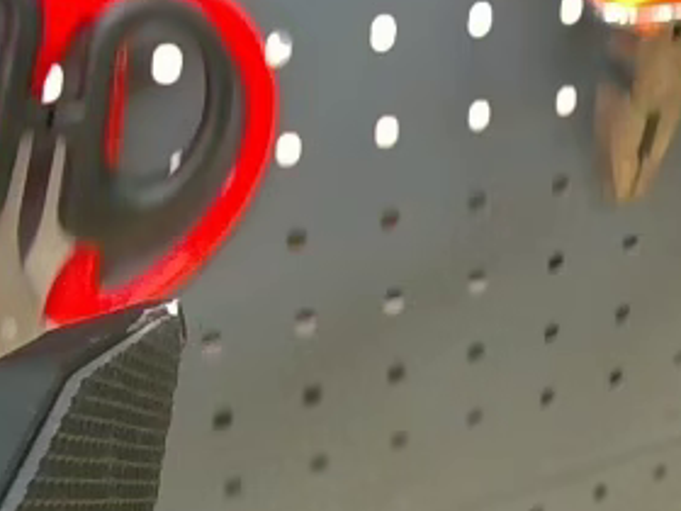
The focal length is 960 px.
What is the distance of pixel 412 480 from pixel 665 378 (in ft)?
0.282

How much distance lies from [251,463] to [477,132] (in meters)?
0.103

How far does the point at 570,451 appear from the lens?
0.968 ft

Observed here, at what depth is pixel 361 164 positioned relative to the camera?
22.0cm

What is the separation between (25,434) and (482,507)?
0.788 ft

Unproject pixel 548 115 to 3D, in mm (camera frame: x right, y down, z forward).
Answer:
(51, -34, 232)

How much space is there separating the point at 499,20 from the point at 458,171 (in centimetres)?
3.7

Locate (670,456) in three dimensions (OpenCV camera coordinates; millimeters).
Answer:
(110, 67, 312)

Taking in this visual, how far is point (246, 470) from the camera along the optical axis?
0.254 metres

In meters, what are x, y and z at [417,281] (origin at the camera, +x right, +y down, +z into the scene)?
(0.020, 0.006, 0.243)

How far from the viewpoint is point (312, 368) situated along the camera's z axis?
0.244m

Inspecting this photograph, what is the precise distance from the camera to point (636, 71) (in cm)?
21.5

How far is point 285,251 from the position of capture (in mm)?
223

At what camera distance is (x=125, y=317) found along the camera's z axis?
0.319 ft

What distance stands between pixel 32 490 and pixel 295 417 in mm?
183

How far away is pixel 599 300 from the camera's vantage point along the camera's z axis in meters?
0.267

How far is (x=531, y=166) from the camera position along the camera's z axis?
0.238 m
